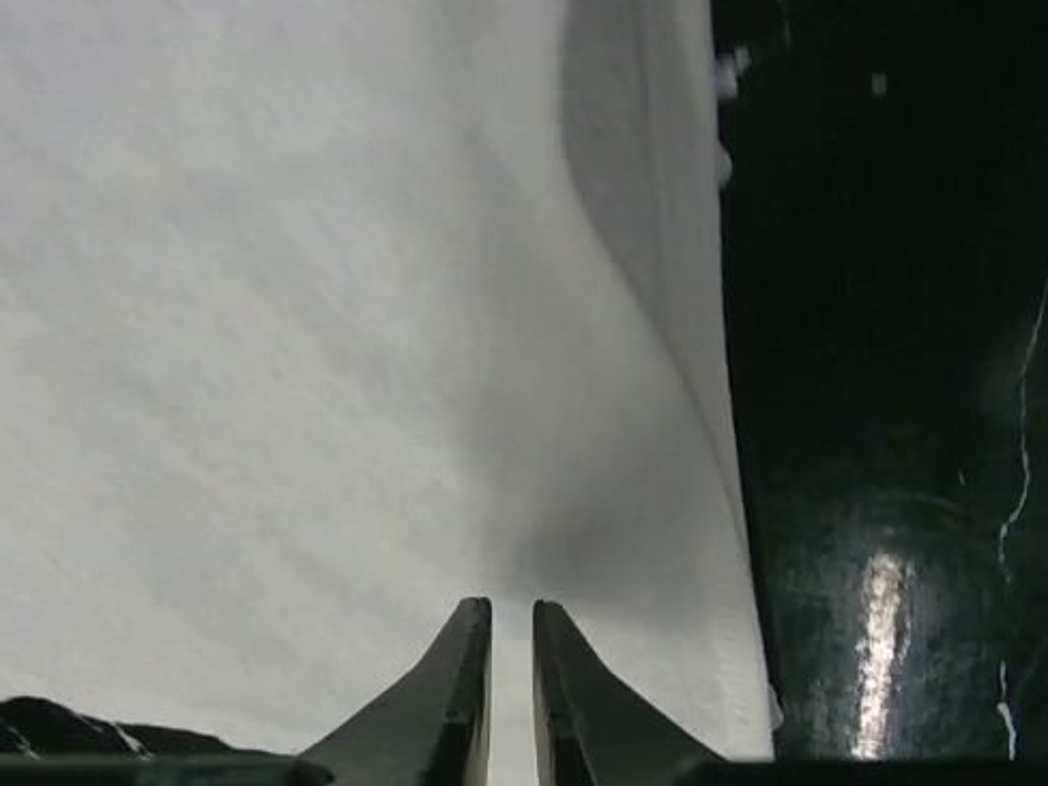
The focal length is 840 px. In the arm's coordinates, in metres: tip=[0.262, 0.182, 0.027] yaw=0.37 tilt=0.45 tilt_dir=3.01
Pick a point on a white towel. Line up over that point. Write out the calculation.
White towel: pixel (269, 321)
Where the gripper would land: (535, 577)
Error right in the picture ≈ -0.047 m
Error up in the picture ≈ 0.046 m
Picture right, in the arm's axes = (cos(yaw), sin(yaw)) = (cos(0.37), sin(0.37)) = (0.932, 0.362)
Picture up, in the arm's axes = (-sin(yaw), cos(yaw)) = (-0.362, 0.932)
Move = error right × picture right + error up × picture up = -0.047 × (0.932, 0.362) + 0.046 × (-0.362, 0.932) = (-0.060, 0.026) m
New position = tip + move = (0.262, 0.182) + (-0.060, 0.026) = (0.202, 0.208) m
Distance to move = √((-0.060)² + 0.026²) = 0.065 m
Lined up before the move (within 0.02 m)? 0.065 ≥ 0.02, so no
